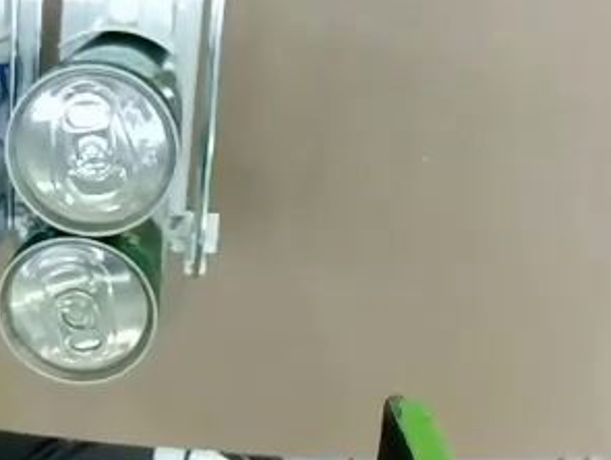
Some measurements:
Tell me if point 518,255 is nearer to the camera than 12 in. True or false? false
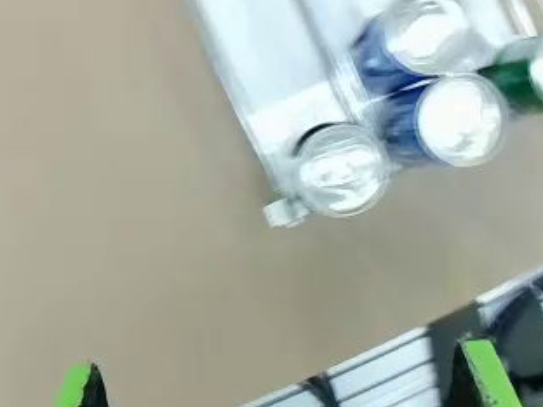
Tell me if point 35,265 is nearer to the camera than 45 in. True or false? true
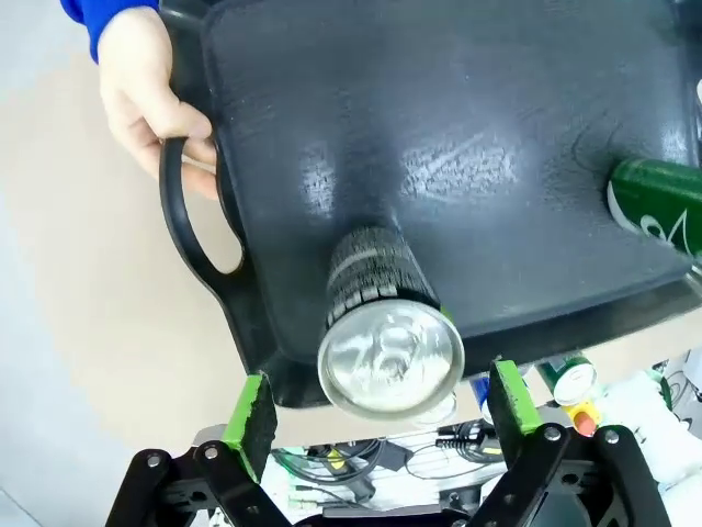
Tell me if point 273,85 is nearer to the camera than 20 in. True or false? true
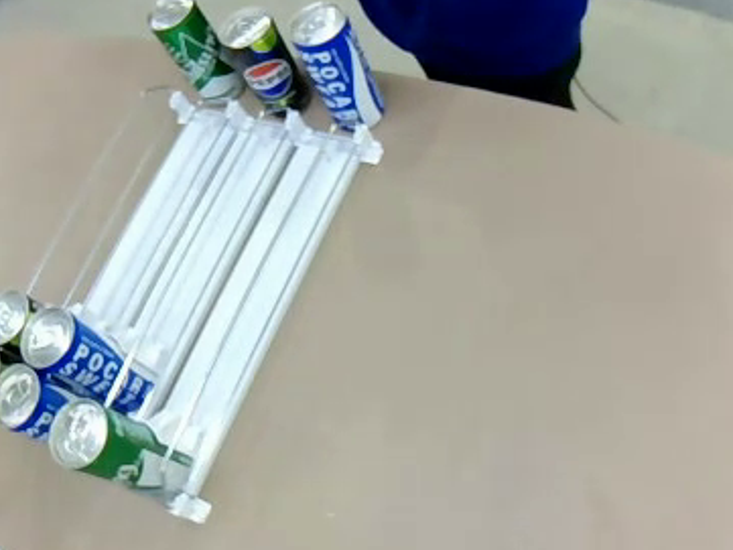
Tell me if point 622,538 is nearer to the camera than 26 in. True or false? true
